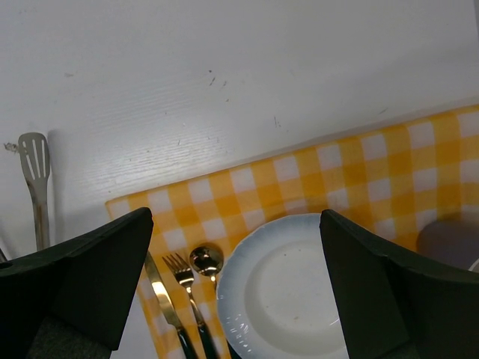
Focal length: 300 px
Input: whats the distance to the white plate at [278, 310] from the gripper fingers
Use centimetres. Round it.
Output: 26 centimetres
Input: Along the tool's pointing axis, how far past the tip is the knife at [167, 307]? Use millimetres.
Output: 32 millimetres
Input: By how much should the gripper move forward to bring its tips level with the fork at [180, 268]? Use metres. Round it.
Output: 0.07 metres
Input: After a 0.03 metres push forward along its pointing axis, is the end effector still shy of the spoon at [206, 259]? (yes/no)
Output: yes
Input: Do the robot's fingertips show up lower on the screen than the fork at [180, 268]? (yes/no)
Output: no
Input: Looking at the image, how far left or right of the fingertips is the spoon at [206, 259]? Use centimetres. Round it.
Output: 4 centimetres left
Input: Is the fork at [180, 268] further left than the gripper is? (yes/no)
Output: yes
